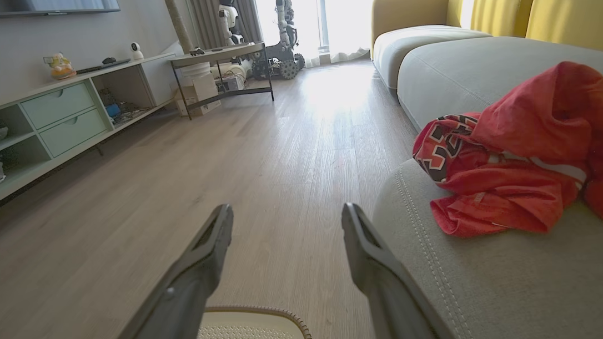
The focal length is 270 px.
* **depth of the clothing at (529, 157):** 28.6 centimeters.
* **the small table at (224, 54) depth value:** 213.8 centimeters.
* **pixel (43, 253) distance to camera:** 98.1 centimeters.
* **estimated depth of pixel (66, 162):** 181.4 centimeters.
* **pixel (176, 212) distance to camera:** 109.5 centimeters.
